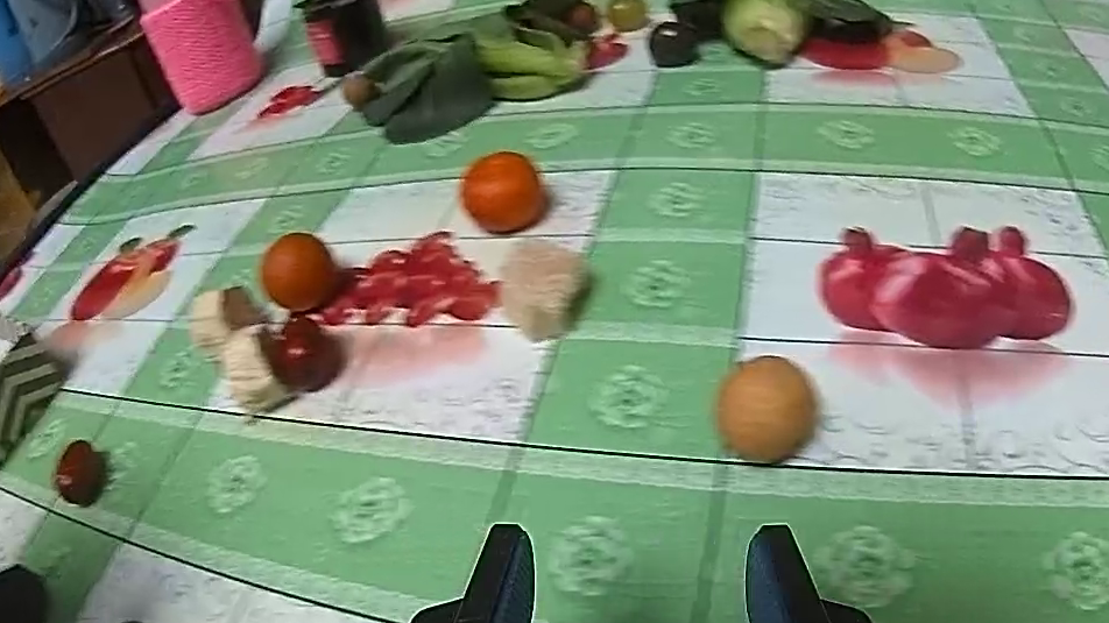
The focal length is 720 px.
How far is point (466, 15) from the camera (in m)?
0.51
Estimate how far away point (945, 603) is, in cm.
15.1
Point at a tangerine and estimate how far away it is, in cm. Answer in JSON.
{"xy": [302, 277], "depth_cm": 25.1}
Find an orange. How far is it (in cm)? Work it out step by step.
Position in the image: (502, 192)
Edges: (466, 211), (538, 175)
Size in the image = √((538 - 466)² + (211 - 175)²) = 80 px
Actual size ≈ 3.1 cm
Depth = focal length · actual size / size in the image = 720 · 3.1 / 80 = 27.9 cm
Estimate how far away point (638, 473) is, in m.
0.19
